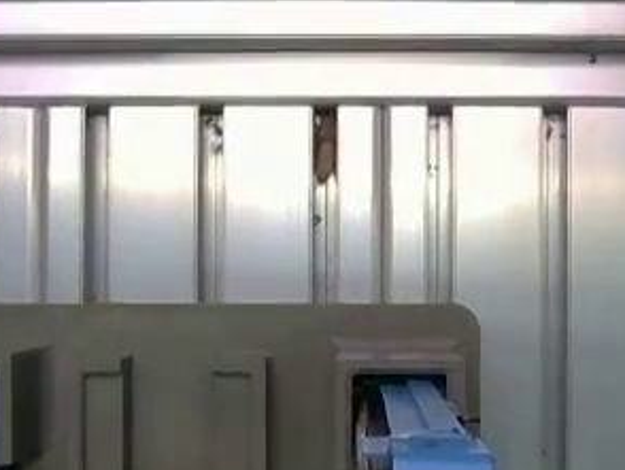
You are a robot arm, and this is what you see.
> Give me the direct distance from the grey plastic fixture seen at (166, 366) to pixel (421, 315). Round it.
~9 cm
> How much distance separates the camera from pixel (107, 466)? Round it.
~28 cm
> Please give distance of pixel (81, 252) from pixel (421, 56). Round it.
~14 cm
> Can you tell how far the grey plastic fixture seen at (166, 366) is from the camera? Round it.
~29 cm
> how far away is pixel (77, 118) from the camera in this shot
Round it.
~30 cm
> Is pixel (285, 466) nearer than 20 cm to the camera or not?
no
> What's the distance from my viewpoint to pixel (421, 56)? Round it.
~30 cm
